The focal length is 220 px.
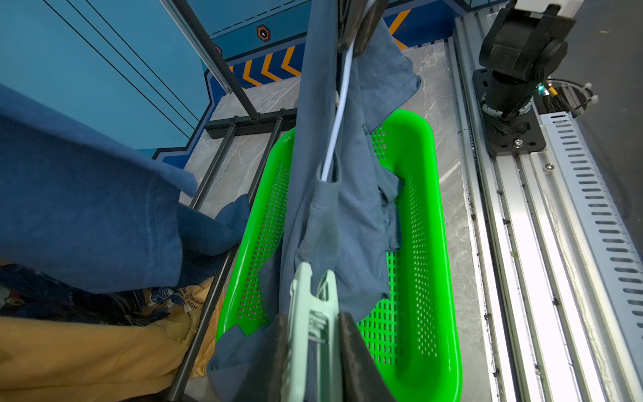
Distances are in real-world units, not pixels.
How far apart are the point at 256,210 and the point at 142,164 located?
0.710 ft

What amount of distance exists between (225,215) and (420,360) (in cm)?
35.1

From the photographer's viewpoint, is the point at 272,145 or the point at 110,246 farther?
the point at 272,145

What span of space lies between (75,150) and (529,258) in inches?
18.08

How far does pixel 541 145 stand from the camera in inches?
13.52

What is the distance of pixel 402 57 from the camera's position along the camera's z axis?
10.83 inches

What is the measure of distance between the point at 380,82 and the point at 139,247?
298mm

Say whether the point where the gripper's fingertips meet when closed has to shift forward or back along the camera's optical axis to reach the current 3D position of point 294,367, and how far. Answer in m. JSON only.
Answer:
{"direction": "back", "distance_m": 0.028}

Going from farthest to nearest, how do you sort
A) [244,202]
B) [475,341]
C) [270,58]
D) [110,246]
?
[270,58]
[244,202]
[475,341]
[110,246]

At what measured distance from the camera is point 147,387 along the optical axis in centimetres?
27.0

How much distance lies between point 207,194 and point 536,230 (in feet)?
2.085

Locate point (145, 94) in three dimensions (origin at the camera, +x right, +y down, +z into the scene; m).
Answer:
(-0.451, -0.256, 0.599)

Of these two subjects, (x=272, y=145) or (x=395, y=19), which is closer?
(x=272, y=145)

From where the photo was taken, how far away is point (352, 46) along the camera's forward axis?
0.407 ft

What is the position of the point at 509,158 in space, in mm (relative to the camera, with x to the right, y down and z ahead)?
(311, -58, 360)

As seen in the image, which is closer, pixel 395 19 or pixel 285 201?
pixel 285 201

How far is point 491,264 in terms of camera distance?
0.311 metres

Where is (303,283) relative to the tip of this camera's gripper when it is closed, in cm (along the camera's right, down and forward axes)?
(-0.5, -1.6, 0.1)

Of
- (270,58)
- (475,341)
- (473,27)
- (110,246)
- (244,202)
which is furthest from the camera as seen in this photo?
(270,58)

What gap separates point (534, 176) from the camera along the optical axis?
0.334 meters

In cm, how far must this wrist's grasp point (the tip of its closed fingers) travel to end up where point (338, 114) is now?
10.6

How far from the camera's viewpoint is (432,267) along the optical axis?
0.234m

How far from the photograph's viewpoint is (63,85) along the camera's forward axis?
45.6 cm

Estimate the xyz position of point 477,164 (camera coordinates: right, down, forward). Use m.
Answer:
(0.275, -0.052, 0.381)

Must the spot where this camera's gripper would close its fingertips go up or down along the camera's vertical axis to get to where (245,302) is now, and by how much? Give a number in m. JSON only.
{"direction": "down", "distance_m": 0.086}

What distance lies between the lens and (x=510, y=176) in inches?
13.64

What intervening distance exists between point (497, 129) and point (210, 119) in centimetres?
81.1
